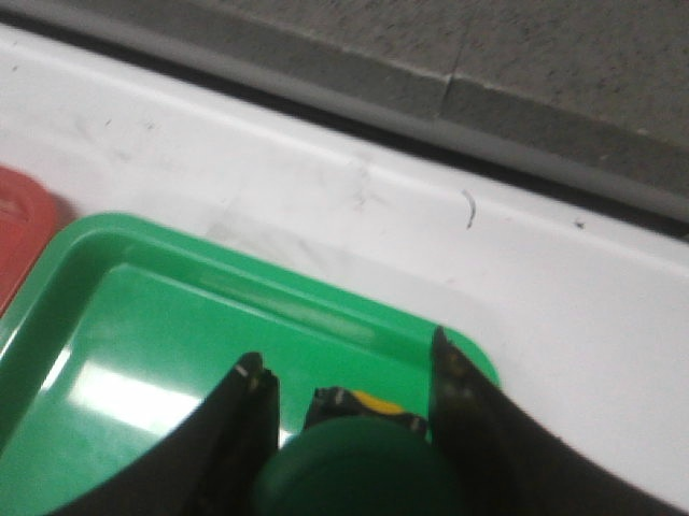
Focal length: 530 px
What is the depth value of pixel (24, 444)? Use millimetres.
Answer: That's 284 mm.
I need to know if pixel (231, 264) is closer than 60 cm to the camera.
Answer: Yes
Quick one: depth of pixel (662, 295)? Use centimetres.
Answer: About 33.3 cm.
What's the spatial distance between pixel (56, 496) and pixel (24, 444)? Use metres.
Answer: Best guess: 0.033 m.
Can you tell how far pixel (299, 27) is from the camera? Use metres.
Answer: I'd say 0.281 m.
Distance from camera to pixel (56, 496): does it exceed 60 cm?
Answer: No
